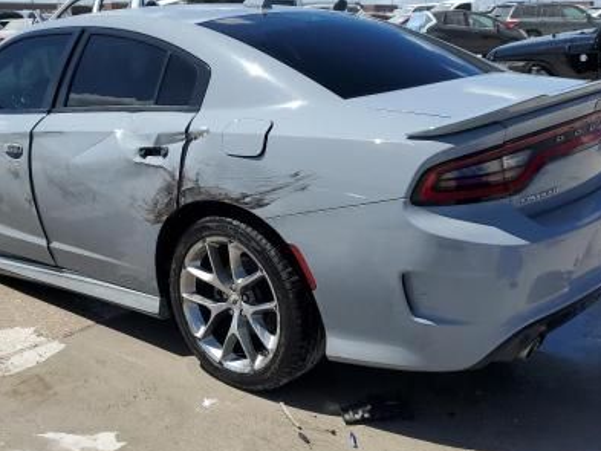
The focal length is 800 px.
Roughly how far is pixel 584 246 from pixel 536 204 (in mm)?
280

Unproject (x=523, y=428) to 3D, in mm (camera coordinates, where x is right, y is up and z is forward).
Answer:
(850, -777, 3166)

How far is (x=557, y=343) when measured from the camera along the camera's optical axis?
3933 millimetres

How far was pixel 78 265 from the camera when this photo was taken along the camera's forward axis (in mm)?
3855

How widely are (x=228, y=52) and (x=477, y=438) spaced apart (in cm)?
182

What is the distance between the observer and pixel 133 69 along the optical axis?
11.9ft

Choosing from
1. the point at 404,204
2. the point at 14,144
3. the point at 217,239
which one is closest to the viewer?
the point at 404,204

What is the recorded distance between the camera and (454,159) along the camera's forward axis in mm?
2719

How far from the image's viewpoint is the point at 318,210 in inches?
114

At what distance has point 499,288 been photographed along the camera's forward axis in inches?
108

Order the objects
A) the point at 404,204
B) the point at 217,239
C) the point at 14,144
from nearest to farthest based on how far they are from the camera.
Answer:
the point at 404,204, the point at 217,239, the point at 14,144

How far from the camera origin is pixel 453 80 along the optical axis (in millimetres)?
3543

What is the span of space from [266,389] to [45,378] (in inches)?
40.6

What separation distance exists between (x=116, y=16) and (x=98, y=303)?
159 centimetres

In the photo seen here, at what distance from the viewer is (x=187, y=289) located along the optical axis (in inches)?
136

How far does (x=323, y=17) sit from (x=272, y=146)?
4.30 feet

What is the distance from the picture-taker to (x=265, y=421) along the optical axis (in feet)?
10.5

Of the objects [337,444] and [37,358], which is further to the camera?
[37,358]

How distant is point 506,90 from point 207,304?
1.51 m

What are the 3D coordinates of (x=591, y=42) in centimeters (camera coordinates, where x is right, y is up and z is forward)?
(317, 201, 900)

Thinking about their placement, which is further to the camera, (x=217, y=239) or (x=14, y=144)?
(x=14, y=144)

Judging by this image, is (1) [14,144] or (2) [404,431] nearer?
(2) [404,431]

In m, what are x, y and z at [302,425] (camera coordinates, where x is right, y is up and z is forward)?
(0.00, -0.78, 3.16)
